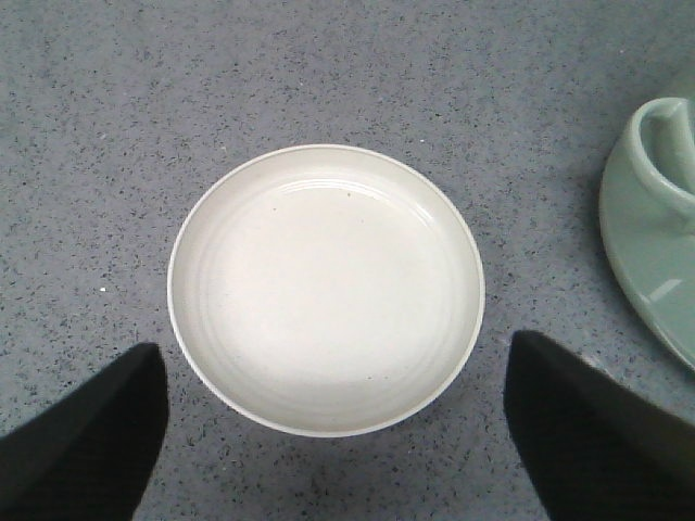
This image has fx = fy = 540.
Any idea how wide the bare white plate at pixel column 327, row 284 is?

~7.5 inches

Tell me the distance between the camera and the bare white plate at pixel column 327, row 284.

~13.7 inches

